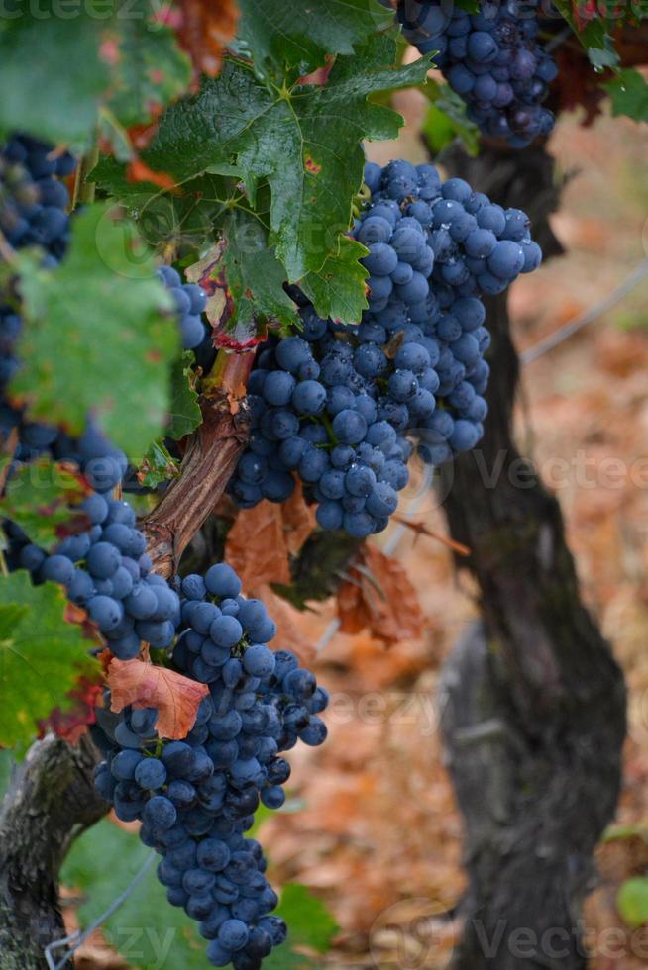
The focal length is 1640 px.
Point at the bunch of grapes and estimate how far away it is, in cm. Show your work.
Pixel: (387, 353)
Opposite edges: (307, 496), (480, 193)
Apparent size = √((480 − 307)² + (496 − 193)²) = 349 px
Physical size ≈ 12.9 cm
Distance from the camera = focal length × physical size / apparent size = 1640 × 12.9 / 349 = 60.6 cm
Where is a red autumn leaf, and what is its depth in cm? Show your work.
Pixel: (379, 599)
Opposite edges: (357, 557), (402, 639)
Apparent size = √((402 − 357)² + (639 − 557)²) = 94 px
Physical size ≈ 4.2 cm
Distance from the camera = focal length × physical size / apparent size = 1640 × 4.2 / 94 = 73.3 cm
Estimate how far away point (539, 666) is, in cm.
101.1
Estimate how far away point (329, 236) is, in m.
0.57
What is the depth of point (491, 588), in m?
1.00
